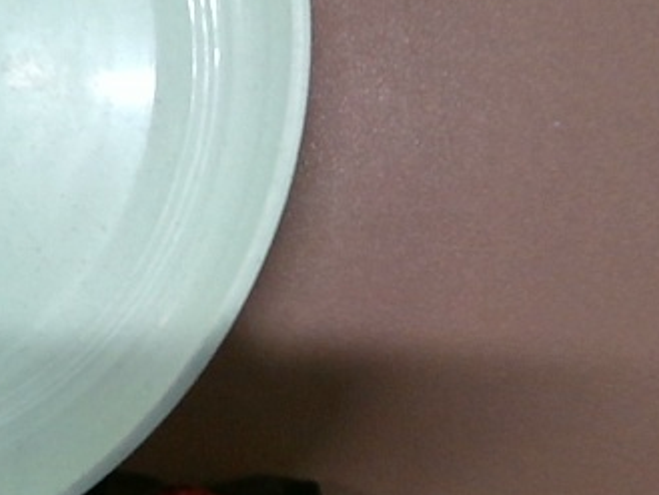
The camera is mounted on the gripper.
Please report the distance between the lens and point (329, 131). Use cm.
15.4
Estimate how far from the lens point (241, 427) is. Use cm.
15.3
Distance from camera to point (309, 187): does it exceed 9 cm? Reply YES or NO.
YES
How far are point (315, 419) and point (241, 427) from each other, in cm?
1.5
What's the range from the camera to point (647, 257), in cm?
16.0
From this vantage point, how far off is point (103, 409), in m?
0.137
